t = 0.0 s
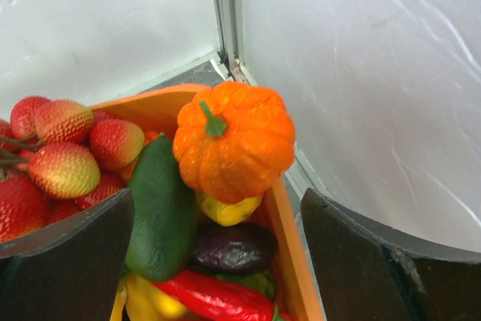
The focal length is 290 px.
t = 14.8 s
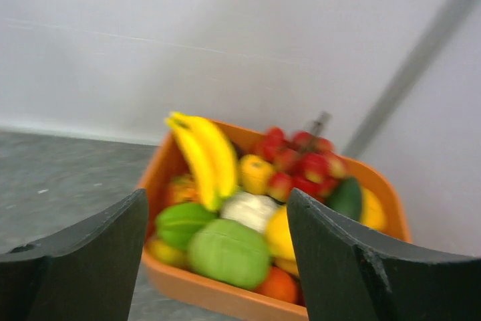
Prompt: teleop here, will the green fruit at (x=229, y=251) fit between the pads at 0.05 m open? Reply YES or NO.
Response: NO

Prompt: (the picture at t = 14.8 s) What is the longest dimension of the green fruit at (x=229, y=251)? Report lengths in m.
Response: 0.101 m

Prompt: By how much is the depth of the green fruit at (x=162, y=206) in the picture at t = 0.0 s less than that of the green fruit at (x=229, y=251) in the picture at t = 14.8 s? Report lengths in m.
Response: 0.140 m

